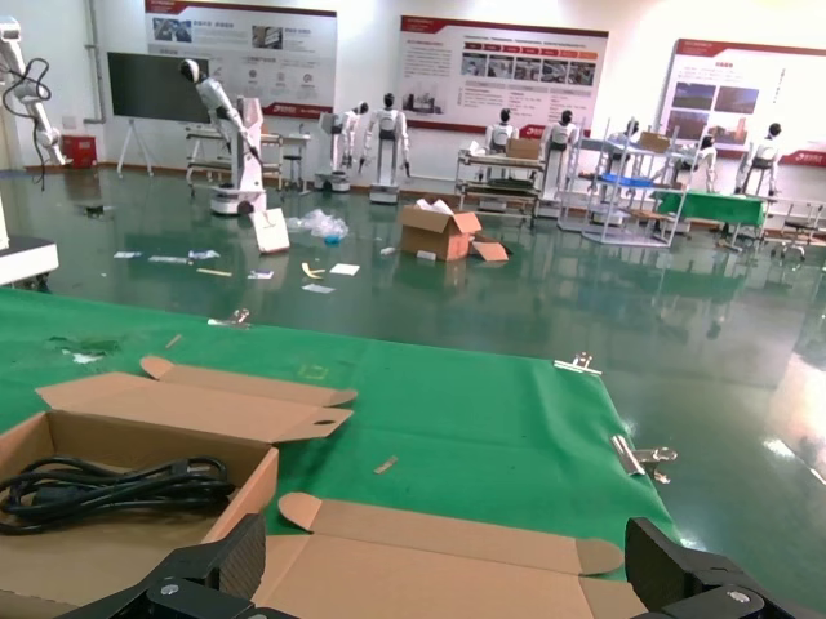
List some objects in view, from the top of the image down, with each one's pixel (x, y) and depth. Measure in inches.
1. red and white poster: [284, 58], 254.5 in
2. red and white poster: [457, 74], 250.0 in
3. red and white poster: [733, 90], 231.8 in
4. white humanoid robot: [240, 128], 212.4 in
5. white humanoid robot: [342, 128], 261.2 in
6. white humanoid robot: [392, 134], 255.4 in
7. white humanoid robot: [497, 136], 255.5 in
8. white humanoid robot: [558, 137], 250.8 in
9. red box: [80, 151], 272.0 in
10. white humanoid robot: [764, 155], 231.7 in
11. metal frame cart: [531, 195], 256.0 in
12. green covered table: [742, 210], 219.8 in
13. clear plastic bag: [318, 222], 203.7 in
14. white humanoid robot: [21, 259], 107.5 in
15. silver binder clip: [581, 363], 34.4 in
16. open cardboard box: [121, 421], 19.7 in
17. green covered table: [501, 440], 24.6 in
18. silver binder clip: [644, 461], 23.7 in
19. black coiled cable: [54, 491], 17.2 in
20. open cardboard box: [358, 561], 16.6 in

